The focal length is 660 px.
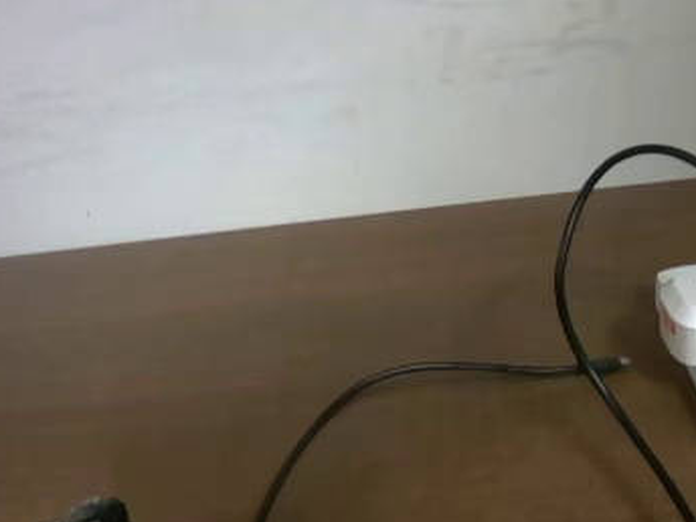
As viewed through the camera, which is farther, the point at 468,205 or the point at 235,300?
the point at 468,205

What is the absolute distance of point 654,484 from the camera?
0.29m

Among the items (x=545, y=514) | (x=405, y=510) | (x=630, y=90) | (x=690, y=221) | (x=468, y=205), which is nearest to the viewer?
(x=545, y=514)

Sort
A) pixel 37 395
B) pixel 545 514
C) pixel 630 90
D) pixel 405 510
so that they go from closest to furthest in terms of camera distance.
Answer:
pixel 545 514, pixel 405 510, pixel 37 395, pixel 630 90

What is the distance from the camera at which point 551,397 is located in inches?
14.06

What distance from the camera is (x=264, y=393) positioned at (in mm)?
418

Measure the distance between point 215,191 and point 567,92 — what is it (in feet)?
1.10

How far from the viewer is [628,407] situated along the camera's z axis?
0.34 metres

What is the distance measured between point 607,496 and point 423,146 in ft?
1.26

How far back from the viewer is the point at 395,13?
552mm

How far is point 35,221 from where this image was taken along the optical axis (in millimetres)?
688

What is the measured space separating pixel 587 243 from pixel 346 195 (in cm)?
23.4

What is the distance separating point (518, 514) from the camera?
0.955ft

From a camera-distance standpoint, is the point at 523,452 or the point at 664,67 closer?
the point at 523,452

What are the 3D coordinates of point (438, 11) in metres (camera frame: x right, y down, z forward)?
(0.076, -0.206, 0.546)

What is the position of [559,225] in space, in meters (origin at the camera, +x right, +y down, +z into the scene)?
(0.182, -0.031, 0.546)

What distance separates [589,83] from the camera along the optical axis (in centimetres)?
55.5

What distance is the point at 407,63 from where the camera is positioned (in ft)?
1.87

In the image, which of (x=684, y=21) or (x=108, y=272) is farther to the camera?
(x=108, y=272)

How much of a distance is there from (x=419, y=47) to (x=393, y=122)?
6.9cm

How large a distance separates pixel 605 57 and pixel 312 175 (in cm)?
28.2

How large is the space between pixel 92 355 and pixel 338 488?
251mm

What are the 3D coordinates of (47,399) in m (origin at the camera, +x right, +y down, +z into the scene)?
(-0.194, 0.092, 0.462)
